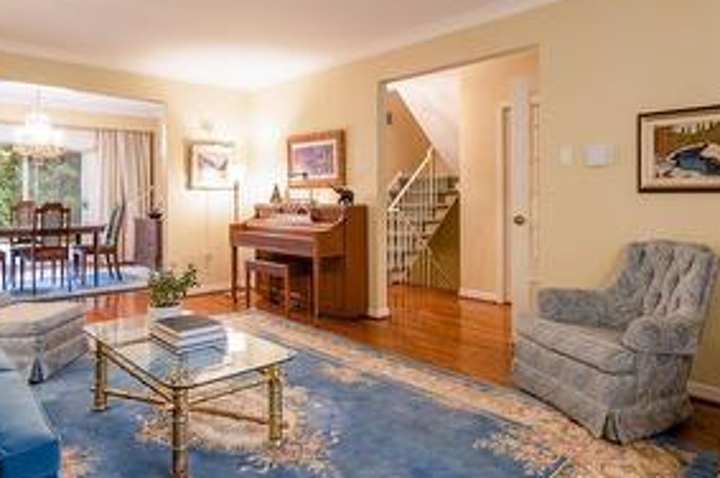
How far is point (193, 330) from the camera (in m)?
2.639
